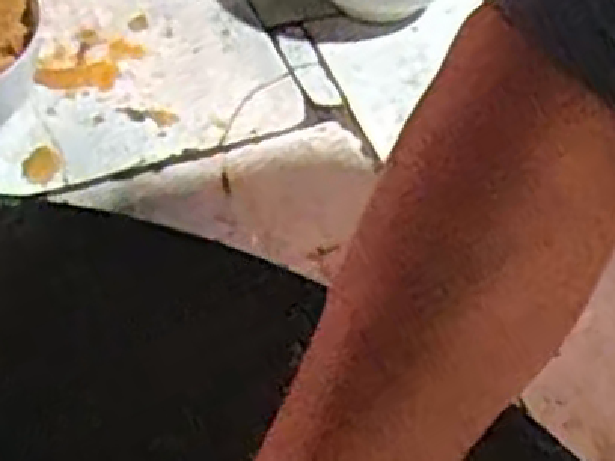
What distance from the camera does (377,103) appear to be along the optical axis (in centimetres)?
57.7

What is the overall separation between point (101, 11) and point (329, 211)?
19.9cm

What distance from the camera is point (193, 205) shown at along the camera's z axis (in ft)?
1.723

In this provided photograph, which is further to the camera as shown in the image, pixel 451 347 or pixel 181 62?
pixel 181 62

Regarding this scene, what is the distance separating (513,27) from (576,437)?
19.4 centimetres

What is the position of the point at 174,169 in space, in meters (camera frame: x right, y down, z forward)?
(-0.067, -0.031, 0.541)

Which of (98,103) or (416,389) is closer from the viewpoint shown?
(416,389)

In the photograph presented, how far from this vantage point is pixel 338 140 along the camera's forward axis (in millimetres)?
558

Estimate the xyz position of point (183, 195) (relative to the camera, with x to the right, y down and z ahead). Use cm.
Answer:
(-6.1, -1.8, 53.0)

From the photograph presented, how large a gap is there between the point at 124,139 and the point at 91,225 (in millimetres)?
58

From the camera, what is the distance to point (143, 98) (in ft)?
1.890

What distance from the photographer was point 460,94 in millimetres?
334

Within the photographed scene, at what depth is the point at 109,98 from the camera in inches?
22.64

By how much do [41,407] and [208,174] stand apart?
0.462 ft

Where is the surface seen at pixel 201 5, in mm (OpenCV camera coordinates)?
(-62, -134, 628)

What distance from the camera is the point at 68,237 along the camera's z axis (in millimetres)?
516

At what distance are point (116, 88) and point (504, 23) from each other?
0.957 ft

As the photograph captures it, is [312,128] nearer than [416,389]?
No

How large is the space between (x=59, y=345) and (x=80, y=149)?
0.099 metres

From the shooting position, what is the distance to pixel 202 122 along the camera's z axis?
0.562m

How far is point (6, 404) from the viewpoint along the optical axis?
53.2 centimetres
